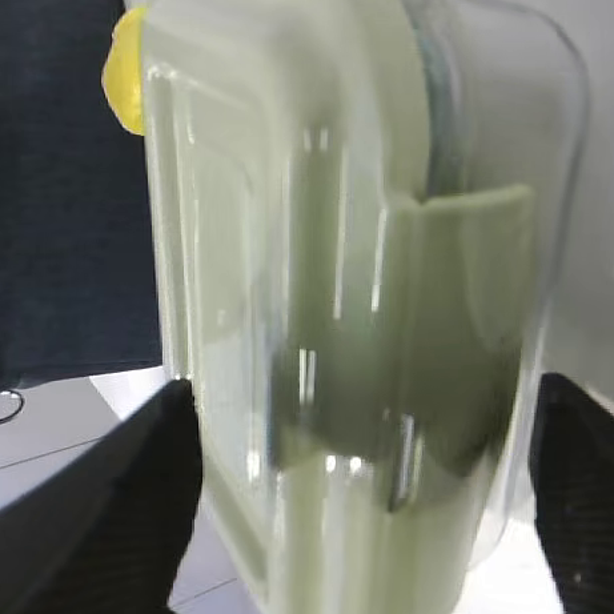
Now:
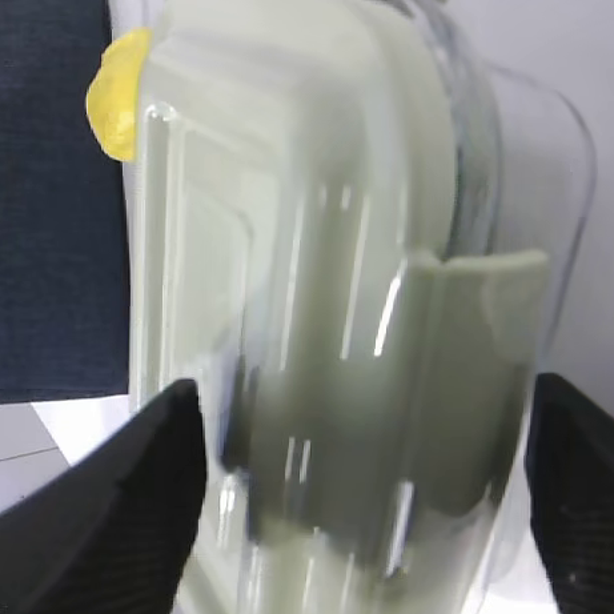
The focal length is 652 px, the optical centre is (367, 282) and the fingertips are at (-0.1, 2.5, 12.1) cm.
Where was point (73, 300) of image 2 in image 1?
[113, 277]
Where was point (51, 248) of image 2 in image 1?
[88, 228]
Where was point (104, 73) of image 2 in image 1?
[115, 51]
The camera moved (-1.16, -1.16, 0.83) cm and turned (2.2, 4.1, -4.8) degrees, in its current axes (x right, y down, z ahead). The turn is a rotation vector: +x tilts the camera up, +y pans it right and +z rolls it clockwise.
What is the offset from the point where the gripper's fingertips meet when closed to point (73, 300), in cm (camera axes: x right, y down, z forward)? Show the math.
Match in image 1: (113, 277)
Lens distortion: small
Corrected for the turn = (113, 277) rotated by (-2.2, -4.1, 4.8) degrees = (58, 278)
Shift in y = 278 - 300 = -22 px
Pixels from centre = 278 - 282 = -4 px
Depth = (focal length * move down - pixels from centre * move ahead) / shift = (652 * (-1.16) - (-4) * 0.83) / (-22) = (-756.32 - (-3.32)) / (-22) = -753 / (-22) = 34.2 cm
Right of the camera = (x - centre x) * depth / focal length = (73 - 367) * 34.2 / 652 = -15.4 cm
Down from the camera = (y - centre y) * depth / focal length = (300 - 282) * 34.2 / 652 = 0.9 cm
Offset = (right, down, depth) - fingertips = (-15.4, 0.9, 34.2) - (-0.1, 2.5, 12.1) = (-15.3, -1.6, 22.1) cm
Would closing now pinch that exact spot? no
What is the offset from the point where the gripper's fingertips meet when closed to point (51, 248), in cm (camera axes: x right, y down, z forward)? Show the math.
Match in image 1: (88, 228)
Lens distortion: small
Corrected for the turn = (88, 228) rotated by (-2.2, -4.1, 4.8) degrees = (37, 226)
Shift in y = 226 - 248 = -22 px
Pixels from centre = 226 - 282 = -56 px
Depth = (focal length * move down - pixels from centre * move ahead) / shift = (652 * (-1.16) - (-56) * 0.83) / (-22) = (-756.32 - (-46.48)) / (-22) = -709.84 / (-22) = 32.3 cm
Right of the camera ~ -15.5 cm
Down from the camera ~ -1.7 cm
Offset = (right, down, depth) - fingertips = (-15.5, -1.7, 32.3) - (-0.1, 2.5, 12.1) = (-15.4, -4.2, 20.2) cm
Would closing now pinch that exact spot? no
